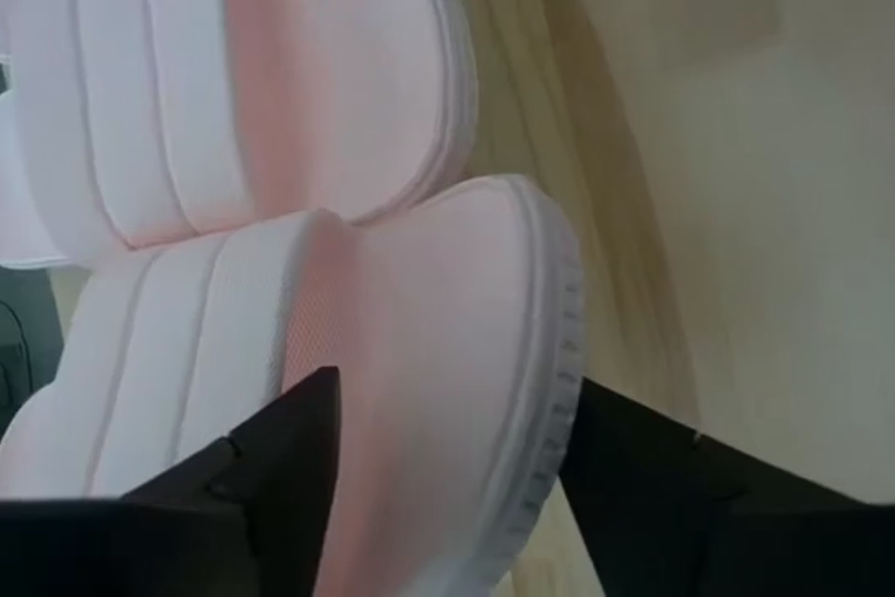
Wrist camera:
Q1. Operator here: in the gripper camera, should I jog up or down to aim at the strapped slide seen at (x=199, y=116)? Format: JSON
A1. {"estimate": "up"}

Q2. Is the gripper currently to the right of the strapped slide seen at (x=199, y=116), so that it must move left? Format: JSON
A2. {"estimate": true}

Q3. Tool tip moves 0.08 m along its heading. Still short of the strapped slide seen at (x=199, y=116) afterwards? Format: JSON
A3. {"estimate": false}

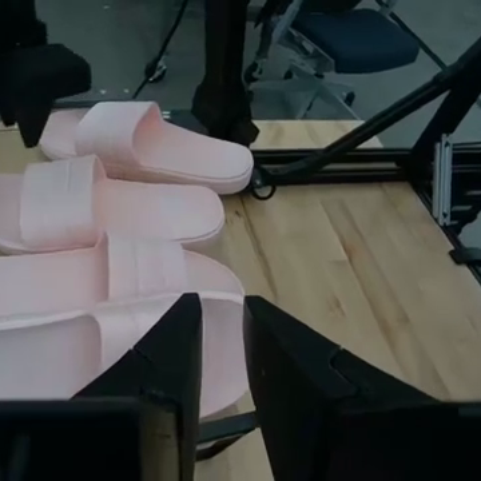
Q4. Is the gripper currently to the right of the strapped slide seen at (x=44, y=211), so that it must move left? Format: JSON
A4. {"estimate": true}

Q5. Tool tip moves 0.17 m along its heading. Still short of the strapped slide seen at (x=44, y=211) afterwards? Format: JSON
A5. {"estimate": true}

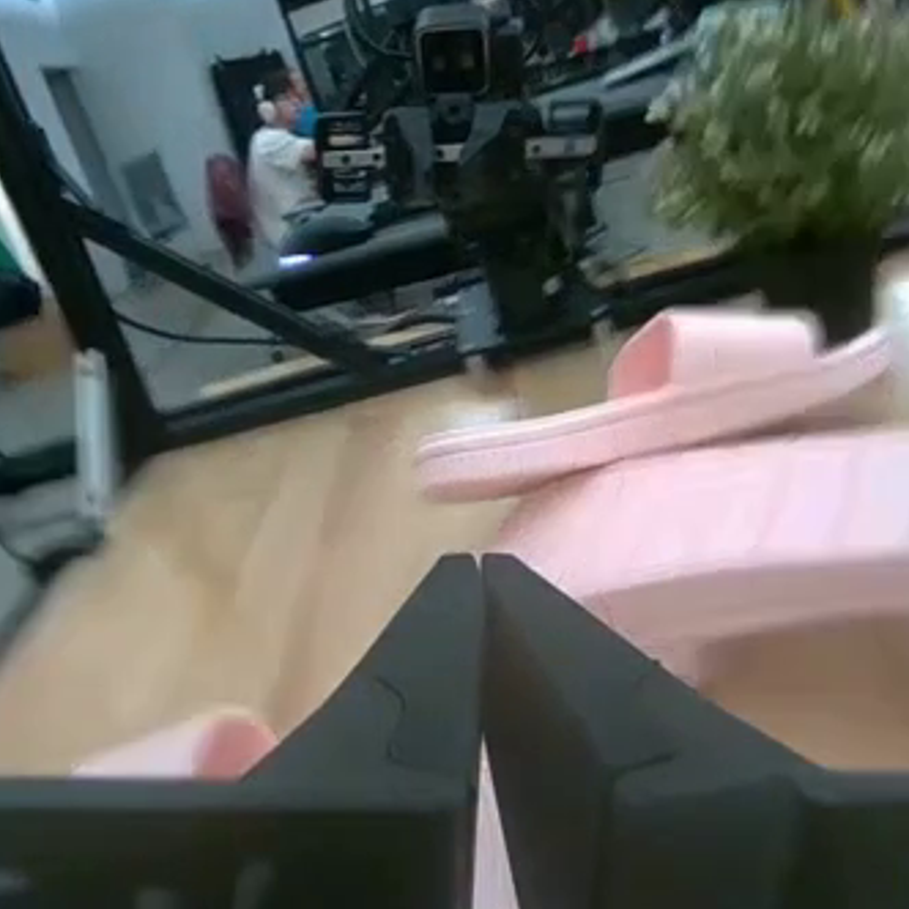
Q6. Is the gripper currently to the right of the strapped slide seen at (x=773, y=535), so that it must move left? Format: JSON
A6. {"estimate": false}

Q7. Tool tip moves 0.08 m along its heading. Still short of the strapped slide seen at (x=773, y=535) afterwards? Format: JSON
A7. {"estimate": true}

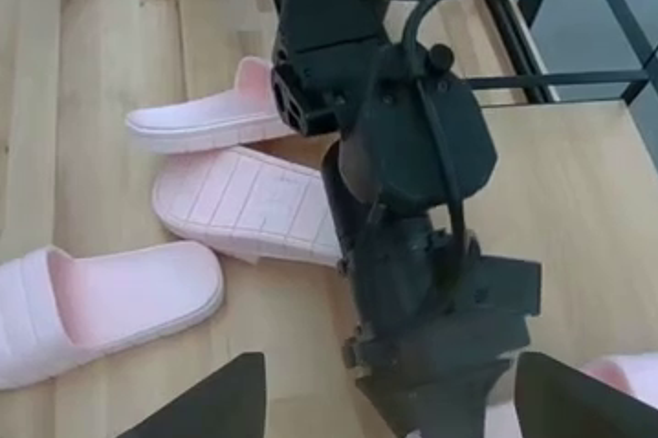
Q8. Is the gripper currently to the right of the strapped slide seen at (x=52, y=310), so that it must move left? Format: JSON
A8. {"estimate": true}

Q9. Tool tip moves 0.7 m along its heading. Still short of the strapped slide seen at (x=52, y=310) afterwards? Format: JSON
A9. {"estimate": false}

